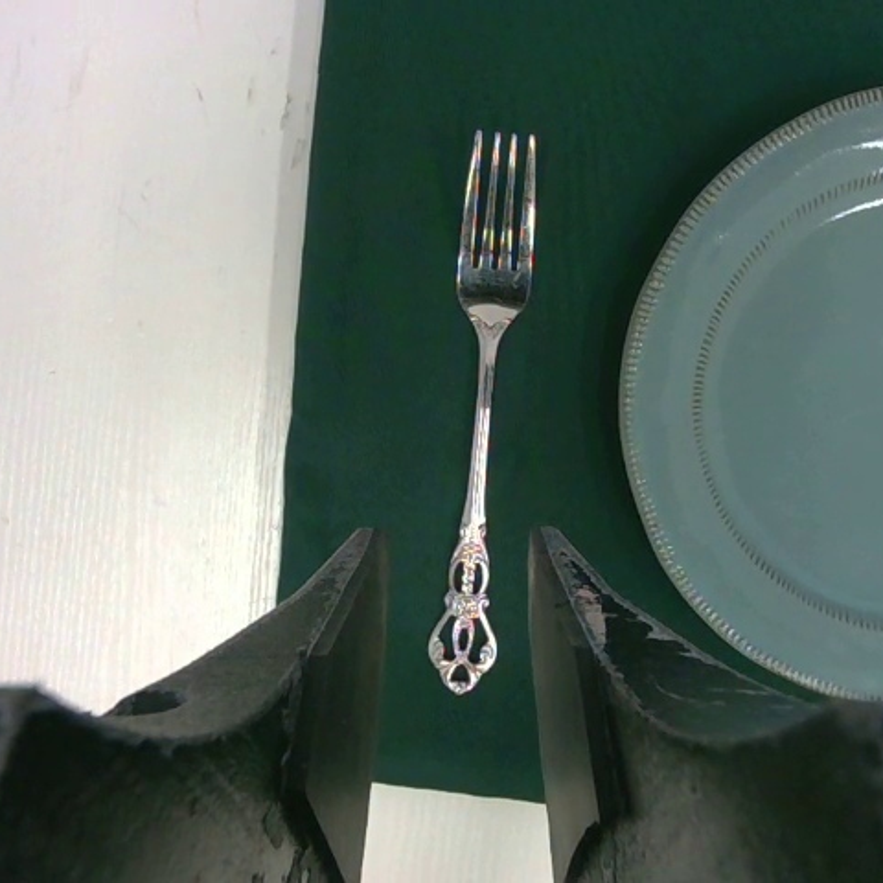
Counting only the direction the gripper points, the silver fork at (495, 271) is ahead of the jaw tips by 15 cm.
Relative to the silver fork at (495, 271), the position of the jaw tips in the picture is lower.
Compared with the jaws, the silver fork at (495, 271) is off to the right.
